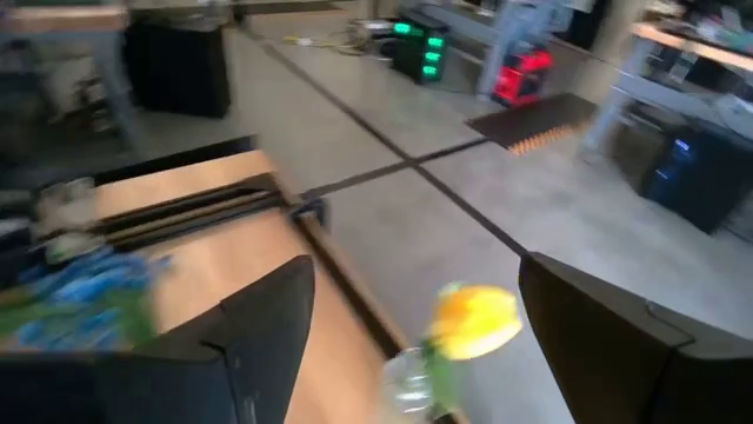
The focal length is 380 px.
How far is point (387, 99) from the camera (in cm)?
317.9
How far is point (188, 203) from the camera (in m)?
0.668
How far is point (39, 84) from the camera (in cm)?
222.9
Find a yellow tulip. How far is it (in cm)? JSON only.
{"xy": [477, 324], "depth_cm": 17.7}
